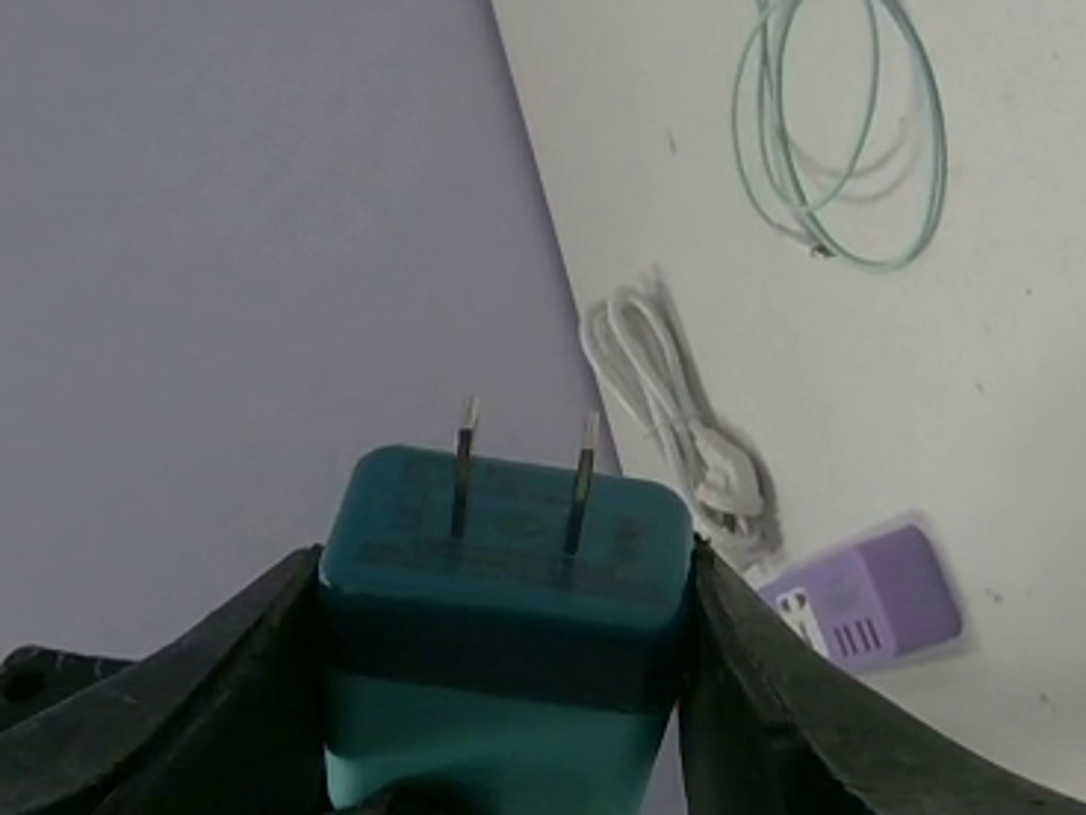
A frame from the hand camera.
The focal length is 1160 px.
Could a parallel gripper set to 2 centimetres close around the teal plug @ column 506, row 612? Answer yes or no.
no
Tell me the distance from the viewpoint to the teal plug @ column 506, row 612. Use centimetres.
about 12.2 centimetres
